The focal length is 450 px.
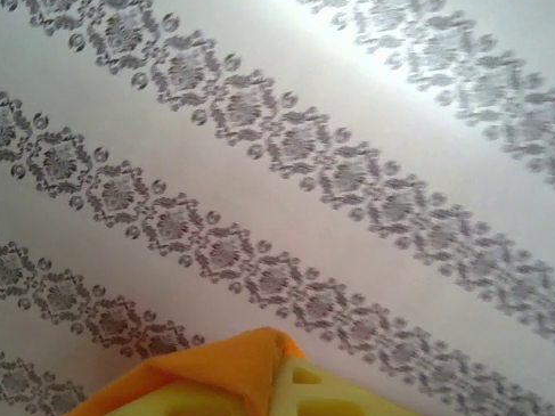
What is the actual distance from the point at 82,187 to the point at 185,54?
159 mm

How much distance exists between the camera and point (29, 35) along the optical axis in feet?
1.21

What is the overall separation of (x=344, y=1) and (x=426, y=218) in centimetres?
22.0

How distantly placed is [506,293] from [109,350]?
44.1 cm

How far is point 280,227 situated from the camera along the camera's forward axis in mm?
449

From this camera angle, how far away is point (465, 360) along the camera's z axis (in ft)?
1.71

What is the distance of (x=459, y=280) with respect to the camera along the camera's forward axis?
0.48 meters

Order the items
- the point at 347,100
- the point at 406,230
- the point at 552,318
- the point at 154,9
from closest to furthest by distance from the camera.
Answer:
the point at 154,9 → the point at 347,100 → the point at 406,230 → the point at 552,318

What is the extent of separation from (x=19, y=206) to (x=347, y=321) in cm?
35.7

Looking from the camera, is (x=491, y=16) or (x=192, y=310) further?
(x=192, y=310)

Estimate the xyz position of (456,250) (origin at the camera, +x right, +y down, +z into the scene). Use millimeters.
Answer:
(186, 44, 471)

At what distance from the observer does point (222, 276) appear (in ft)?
1.52

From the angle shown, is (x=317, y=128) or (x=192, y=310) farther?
(x=192, y=310)

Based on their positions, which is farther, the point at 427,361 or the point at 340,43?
the point at 427,361

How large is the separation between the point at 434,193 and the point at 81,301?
1.248 feet

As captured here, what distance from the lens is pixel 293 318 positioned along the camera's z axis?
48.9 centimetres

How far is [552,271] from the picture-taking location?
1.598 ft

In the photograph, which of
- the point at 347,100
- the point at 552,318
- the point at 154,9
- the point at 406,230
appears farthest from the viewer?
the point at 552,318

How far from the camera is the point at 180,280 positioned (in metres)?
0.46

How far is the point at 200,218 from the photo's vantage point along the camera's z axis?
44.0 cm

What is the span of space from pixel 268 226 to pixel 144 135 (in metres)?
0.15

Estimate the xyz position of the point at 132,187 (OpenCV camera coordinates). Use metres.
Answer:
(-0.138, -0.020, 0.424)

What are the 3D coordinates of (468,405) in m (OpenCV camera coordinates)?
(0.233, 0.241, 0.547)
